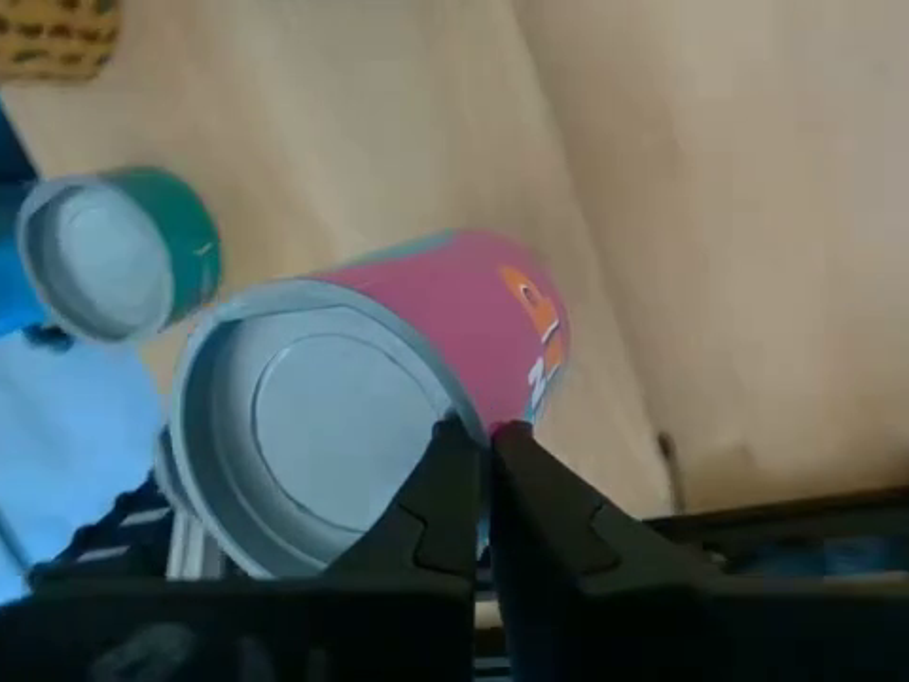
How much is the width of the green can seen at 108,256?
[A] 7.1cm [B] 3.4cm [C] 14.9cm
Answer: A
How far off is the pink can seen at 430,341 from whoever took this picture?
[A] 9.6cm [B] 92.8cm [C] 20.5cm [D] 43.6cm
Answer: A
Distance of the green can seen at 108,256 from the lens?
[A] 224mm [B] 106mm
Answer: A
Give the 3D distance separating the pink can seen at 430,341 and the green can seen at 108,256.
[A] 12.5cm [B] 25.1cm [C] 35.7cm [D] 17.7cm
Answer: D
